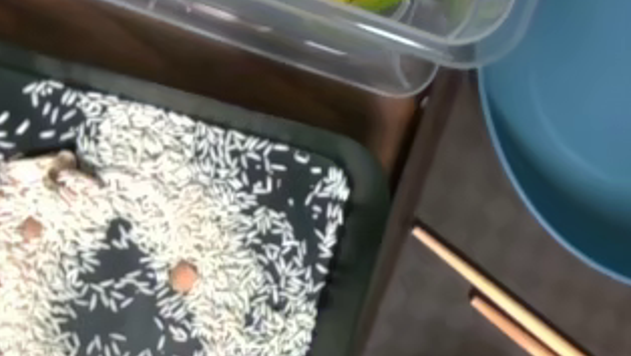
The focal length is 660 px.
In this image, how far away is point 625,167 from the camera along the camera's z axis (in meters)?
0.302

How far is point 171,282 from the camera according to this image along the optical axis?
0.929 feet

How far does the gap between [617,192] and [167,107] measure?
209mm

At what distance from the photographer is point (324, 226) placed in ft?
0.949

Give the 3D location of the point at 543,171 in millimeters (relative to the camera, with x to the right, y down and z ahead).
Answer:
(104, -3, 291)

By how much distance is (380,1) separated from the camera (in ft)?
0.900

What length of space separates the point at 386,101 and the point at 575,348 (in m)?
0.151

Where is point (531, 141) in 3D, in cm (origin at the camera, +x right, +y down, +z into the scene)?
(9.8, -1.6, 29.3)

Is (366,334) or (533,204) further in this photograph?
(366,334)

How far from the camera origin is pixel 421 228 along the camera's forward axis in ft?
0.963

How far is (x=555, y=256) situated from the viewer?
302mm

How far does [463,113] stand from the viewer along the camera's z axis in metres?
0.293

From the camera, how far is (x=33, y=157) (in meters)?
0.274

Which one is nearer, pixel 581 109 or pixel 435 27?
pixel 435 27

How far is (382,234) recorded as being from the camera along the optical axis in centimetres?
28.7

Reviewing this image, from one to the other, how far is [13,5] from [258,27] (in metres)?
0.098

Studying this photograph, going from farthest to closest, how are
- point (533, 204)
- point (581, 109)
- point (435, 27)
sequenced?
point (581, 109) > point (435, 27) > point (533, 204)

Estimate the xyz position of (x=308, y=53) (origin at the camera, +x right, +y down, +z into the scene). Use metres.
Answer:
(-0.002, -0.053, 0.282)

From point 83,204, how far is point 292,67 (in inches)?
4.12

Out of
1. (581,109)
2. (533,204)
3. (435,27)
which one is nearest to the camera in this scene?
(533,204)

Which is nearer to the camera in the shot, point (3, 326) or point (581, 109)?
point (3, 326)

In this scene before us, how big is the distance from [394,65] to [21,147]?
6.25 inches

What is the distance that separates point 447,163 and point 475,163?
13mm
